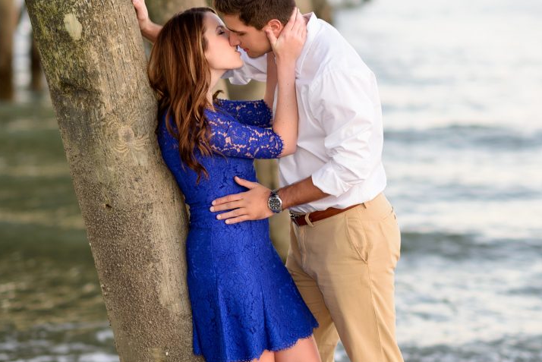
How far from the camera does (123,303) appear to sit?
2853mm

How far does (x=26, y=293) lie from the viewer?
22.2 feet

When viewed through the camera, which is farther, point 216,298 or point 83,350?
point 83,350

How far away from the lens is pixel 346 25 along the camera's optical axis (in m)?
37.2

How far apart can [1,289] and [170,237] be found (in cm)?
445

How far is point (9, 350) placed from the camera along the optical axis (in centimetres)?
568

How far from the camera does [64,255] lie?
771 cm

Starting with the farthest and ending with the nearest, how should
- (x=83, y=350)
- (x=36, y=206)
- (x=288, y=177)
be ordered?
1. (x=36, y=206)
2. (x=83, y=350)
3. (x=288, y=177)

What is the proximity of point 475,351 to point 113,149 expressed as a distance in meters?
3.76

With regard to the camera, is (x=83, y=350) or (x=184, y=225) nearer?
(x=184, y=225)

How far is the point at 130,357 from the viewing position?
9.49 feet

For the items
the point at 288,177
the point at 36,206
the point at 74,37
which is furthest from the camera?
the point at 36,206

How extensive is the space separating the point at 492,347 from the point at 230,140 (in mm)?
3604

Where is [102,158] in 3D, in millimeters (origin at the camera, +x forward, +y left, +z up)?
(2701, 517, 68)

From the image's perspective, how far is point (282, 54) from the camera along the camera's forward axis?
2.92 metres

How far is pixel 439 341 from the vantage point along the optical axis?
593 cm

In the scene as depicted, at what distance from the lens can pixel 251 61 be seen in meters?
3.36

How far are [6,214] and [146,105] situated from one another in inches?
267

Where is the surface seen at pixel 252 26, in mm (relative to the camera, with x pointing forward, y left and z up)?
(2882, 62, 513)

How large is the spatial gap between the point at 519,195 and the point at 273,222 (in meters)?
5.65

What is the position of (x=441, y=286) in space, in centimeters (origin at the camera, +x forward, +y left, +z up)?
(719, -142, -88)

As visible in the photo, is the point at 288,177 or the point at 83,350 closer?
the point at 288,177

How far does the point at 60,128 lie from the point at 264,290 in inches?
33.2
